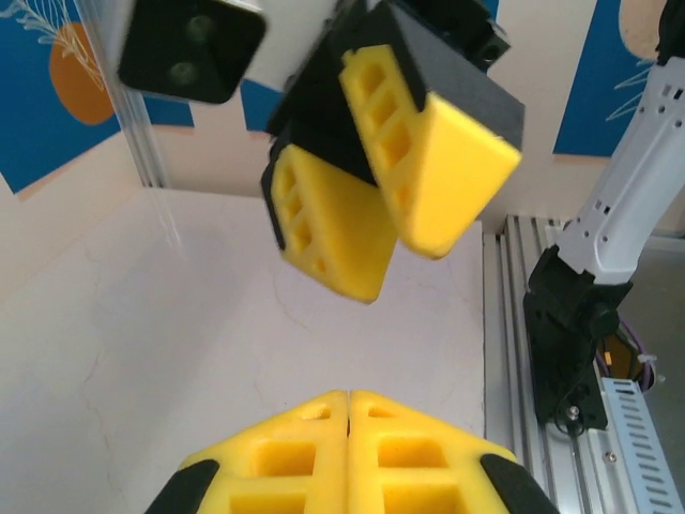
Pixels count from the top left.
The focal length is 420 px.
Give the depth of pixel (111,392) relative to the camera. A rough figure will do. It's 50 cm away.
From where the camera stands, is pixel (539,108) or pixel (192,365) closer? That would be pixel (192,365).
Which would the camera see as farther away: pixel (59,401) or pixel (623,190)? The farther one is pixel (59,401).
What's the range from the camera to pixel (206,45)? A rough figure will do. The camera is 14 cm from pixel (206,45).
